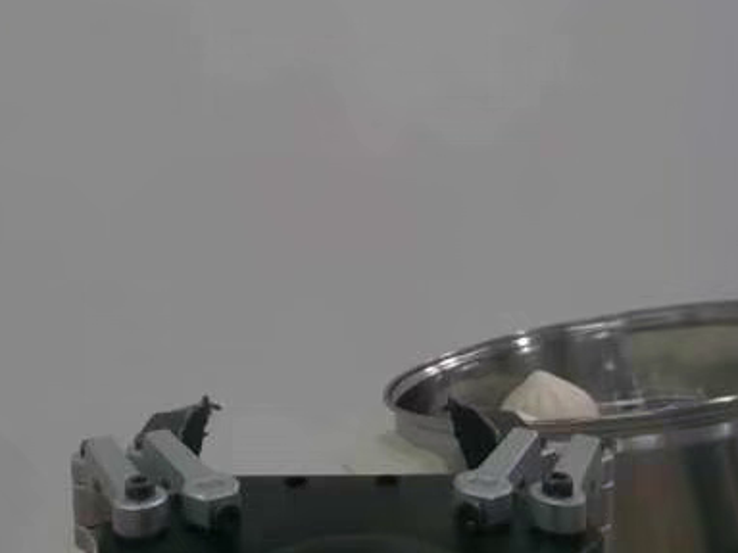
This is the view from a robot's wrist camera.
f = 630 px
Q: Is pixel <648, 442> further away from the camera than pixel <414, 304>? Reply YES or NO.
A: NO
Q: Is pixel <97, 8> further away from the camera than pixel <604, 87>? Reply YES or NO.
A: NO
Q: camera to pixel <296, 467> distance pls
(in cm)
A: 70.1 cm
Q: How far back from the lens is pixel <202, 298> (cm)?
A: 66.8 cm
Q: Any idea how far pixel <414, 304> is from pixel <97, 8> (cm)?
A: 46.8 cm
